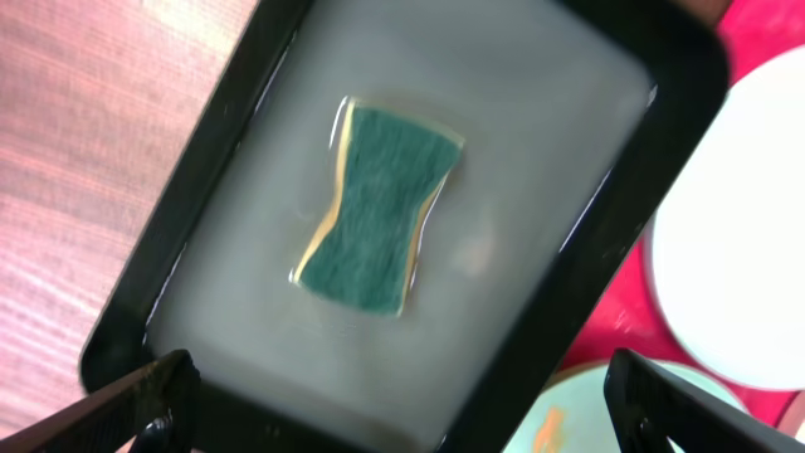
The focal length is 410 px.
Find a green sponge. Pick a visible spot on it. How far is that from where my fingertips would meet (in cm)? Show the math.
Where the fingertips would meet: pixel (399, 372), depth ~ 9.5 cm
Green sponge: pixel (398, 151), depth ~ 17.5 cm
Ahead = object depth - fingertip depth = 17.5 - 9.5 = 8.0 cm
Right of the fingertips ~ -0.1 cm
Down from the fingertips ~ -6.6 cm
Distance = sqrt(ahead**2 + right**2 + down**2) = sqrt(8.0**2 + (-0.1)**2 + (-6.6)**2) = 10.4 cm
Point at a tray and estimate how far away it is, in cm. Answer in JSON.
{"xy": [253, 419], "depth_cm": 21.1}
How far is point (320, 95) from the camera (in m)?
0.195
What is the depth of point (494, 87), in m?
0.203
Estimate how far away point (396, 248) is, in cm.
18.5
